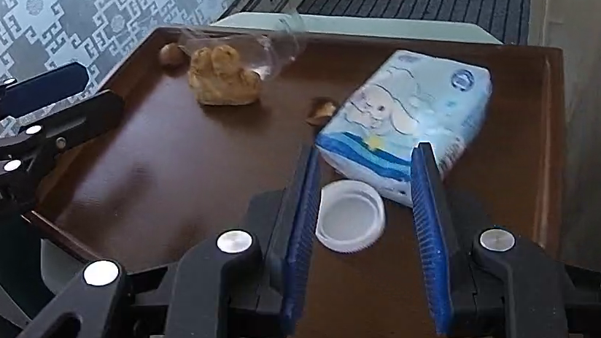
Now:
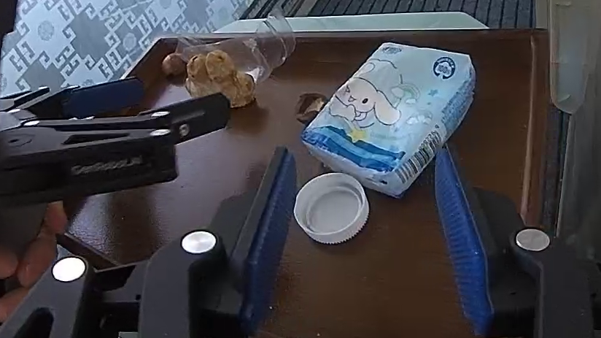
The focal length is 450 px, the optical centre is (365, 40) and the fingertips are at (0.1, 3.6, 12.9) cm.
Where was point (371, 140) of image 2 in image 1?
[389, 149]
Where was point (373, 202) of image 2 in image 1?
[390, 212]
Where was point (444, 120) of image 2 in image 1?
[463, 133]
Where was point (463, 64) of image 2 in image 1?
[482, 78]
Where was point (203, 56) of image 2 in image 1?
[209, 50]
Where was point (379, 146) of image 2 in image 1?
[397, 155]
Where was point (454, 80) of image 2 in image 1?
[473, 94]
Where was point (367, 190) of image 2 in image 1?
[385, 200]
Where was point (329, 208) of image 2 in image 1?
[343, 216]
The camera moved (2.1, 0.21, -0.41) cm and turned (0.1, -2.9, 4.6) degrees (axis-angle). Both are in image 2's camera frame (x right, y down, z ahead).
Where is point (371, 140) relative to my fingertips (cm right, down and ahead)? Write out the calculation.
Same point in image 1: (389, 149)
Lens distortion: small
With the camera's turn undone = (389, 149) rotated by (-0.1, 2.9, -4.6) degrees = (421, 147)
Disparity in x = 421 - 371 = 50 px
Pixels from centre = 421 - 365 = 56 px
Depth = (focal length * move right - pixels from centre * move ahead) / disparity = (450 * 2.1 - 56 * (-0.41)) / 50 = (945 - (-22.96)) / 50 = 967.96 / 50 = 19.4 cm
Right of the camera = (x - centre x) * depth / focal length = (371 - 365) * 19.4 / 450 = 0.3 cm
Down from the camera = (y - centre y) * depth / focal length = (140 - 40) * 19.4 / 450 = 4.3 cm
Offset = (right, down, depth) - fingertips = (0.3, 4.3, 19.4) - (0.1, 3.6, 12.9) = (0.2, 0.7, 6.5) cm
Between the fingers? no
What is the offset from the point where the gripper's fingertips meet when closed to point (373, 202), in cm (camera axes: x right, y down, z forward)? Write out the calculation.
Same point in image 1: (390, 212)
Lens distortion: small
With the camera's turn undone = (390, 212) rotated by (-0.1, 2.9, -4.6) degrees = (427, 210)
Disparity in x = 427 - 373 = 54 px
Pixels from centre = 427 - 365 = 62 px
Depth = (focal length * move right - pixels from centre * move ahead) / disparity = (450 * 2.1 - 62 * (-0.41)) / 54 = (945 - (-25.42)) / 54 = 970.42 / 54 = 18.0 cm
Right of the camera ≈ 0.4 cm
Down from the camera ≈ 6.8 cm
Offset = (right, down, depth) - fingertips = (0.4, 6.8, 18.0) - (0.1, 3.6, 12.9) = (0.3, 3.2, 5.1) cm
Between the fingers? no
